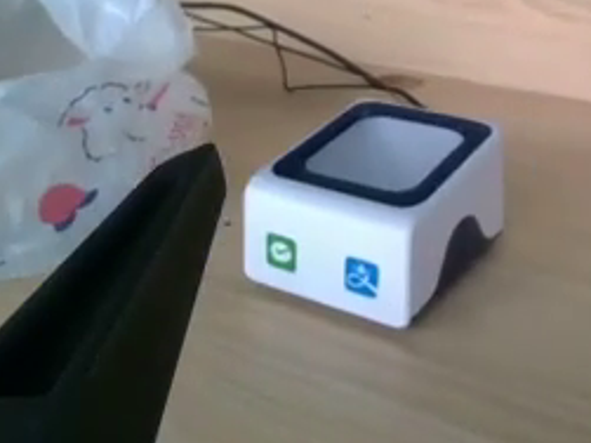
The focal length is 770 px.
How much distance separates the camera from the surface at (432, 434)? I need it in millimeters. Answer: 296 millimeters.
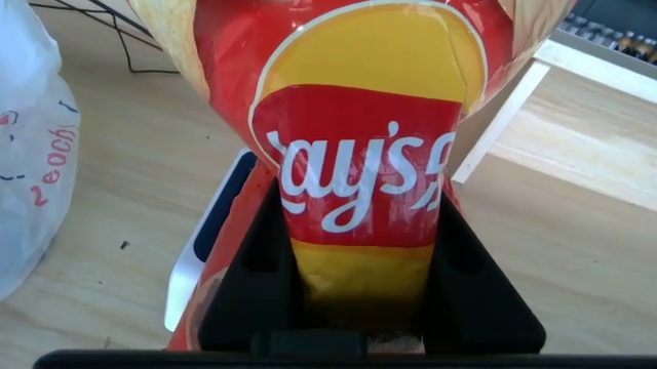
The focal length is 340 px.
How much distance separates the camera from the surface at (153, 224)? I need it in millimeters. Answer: 247 millimeters.
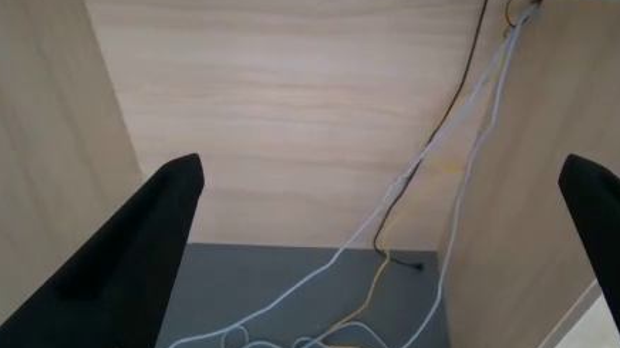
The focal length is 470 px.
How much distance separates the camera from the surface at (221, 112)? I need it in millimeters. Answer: 1020 millimeters.
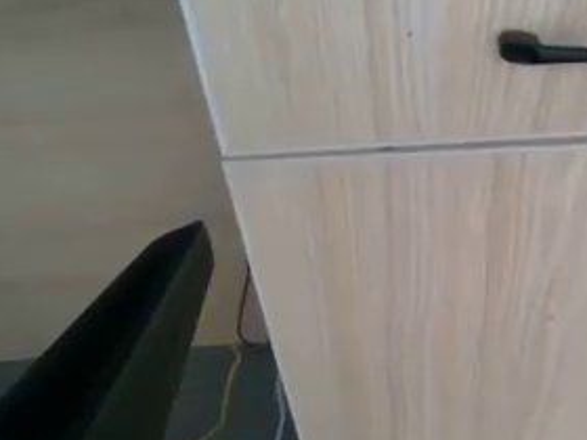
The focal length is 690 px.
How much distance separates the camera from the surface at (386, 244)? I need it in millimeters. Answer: 446 millimeters.
